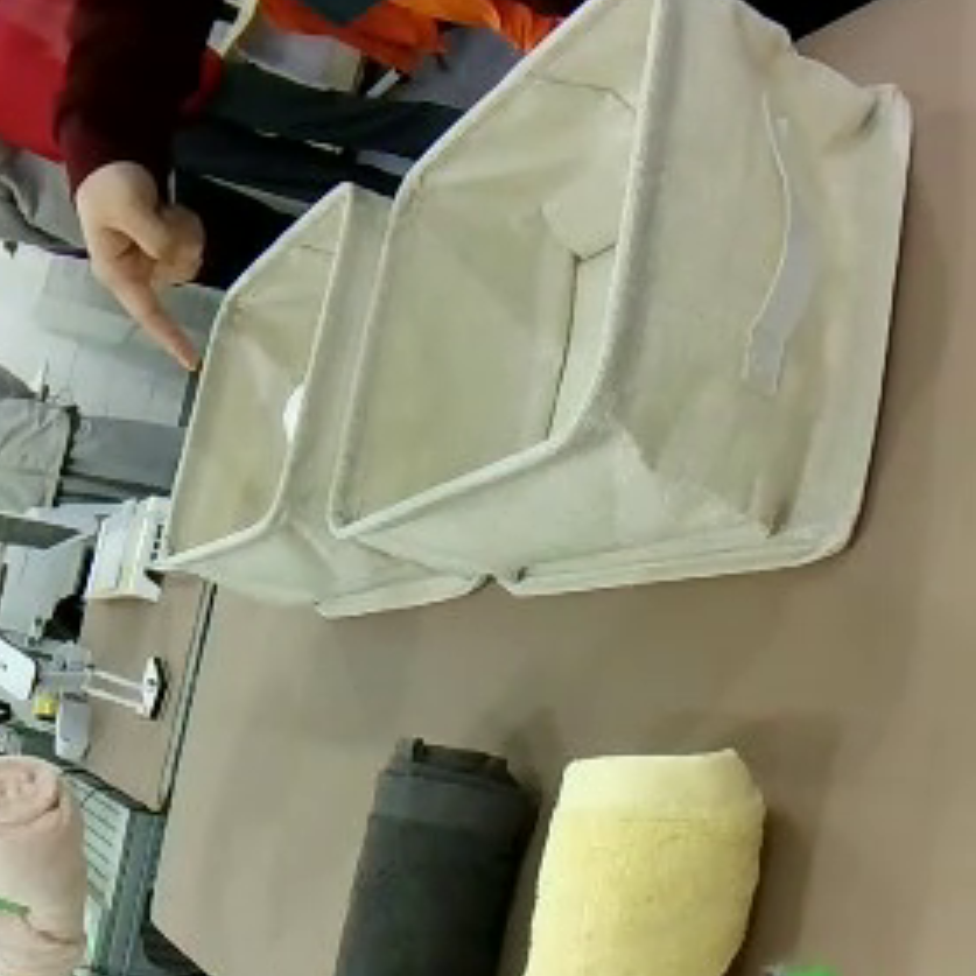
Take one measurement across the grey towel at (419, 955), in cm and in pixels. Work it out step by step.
Real size ~ 8.0 cm
Endpoints: (340, 938), (497, 972)
Size in pixels = sqrt((497 - 340)**2 + (972 - 938)**2) = 161 px
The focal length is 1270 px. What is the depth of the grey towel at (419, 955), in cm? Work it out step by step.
Distance from the camera = focal length * real size / size in pixels = 1270 * 8.0 / 161 = 63.1 cm
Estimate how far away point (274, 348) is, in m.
0.938
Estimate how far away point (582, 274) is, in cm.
70.8
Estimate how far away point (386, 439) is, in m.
0.683
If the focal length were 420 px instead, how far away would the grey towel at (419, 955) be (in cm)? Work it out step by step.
Distance from the camera = focal length * real size / size in pixels = 420 * 8.0 / 161 = 20.9 cm
